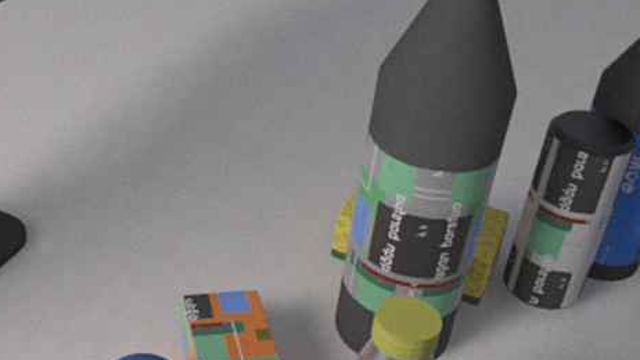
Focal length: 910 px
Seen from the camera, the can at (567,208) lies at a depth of sixty-one centimetres.
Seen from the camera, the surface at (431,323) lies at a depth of forty-two centimetres.
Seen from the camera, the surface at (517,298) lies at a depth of sixty-six centimetres.
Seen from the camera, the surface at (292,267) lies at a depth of sixty-six centimetres.
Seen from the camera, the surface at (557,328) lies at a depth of sixty-four centimetres.
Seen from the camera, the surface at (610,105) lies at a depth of sixty-three centimetres.
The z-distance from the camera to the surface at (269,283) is sixty-four centimetres.
